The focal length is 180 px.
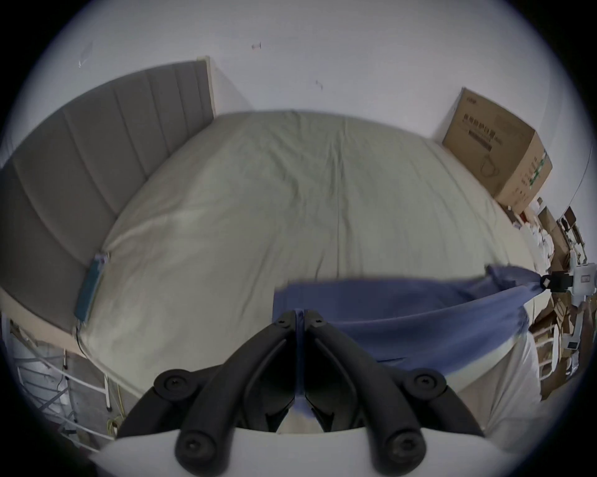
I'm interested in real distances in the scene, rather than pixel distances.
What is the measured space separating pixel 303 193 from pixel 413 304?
28.7 cm

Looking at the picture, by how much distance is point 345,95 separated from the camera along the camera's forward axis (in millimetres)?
733

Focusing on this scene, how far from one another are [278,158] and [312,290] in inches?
14.06

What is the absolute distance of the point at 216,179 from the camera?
37.3 centimetres

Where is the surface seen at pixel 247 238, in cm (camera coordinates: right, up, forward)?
(-8.4, 0.1, 27.9)

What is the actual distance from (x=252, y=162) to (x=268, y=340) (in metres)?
0.44

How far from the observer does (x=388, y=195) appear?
37.5 centimetres

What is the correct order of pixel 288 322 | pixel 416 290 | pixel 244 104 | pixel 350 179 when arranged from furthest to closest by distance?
pixel 244 104 → pixel 350 179 → pixel 416 290 → pixel 288 322

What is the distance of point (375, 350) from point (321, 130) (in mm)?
695

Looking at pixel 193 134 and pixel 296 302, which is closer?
pixel 296 302

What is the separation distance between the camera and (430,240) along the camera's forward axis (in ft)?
1.00

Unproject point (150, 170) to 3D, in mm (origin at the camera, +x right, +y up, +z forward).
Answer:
(-464, 217, 397)

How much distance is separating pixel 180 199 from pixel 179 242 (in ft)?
0.42

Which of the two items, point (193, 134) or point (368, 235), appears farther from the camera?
point (193, 134)

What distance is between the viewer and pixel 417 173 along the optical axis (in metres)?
0.47

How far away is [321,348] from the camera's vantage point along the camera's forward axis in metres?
0.07

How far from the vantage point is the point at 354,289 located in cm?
23.7

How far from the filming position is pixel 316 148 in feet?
1.61

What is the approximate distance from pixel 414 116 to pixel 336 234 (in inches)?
43.43

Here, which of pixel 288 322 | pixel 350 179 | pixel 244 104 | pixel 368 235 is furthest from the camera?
pixel 244 104

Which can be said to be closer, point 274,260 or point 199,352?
point 199,352

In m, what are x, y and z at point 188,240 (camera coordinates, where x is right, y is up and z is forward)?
(-0.190, -0.003, 0.268)

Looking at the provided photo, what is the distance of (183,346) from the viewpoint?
0.17 m
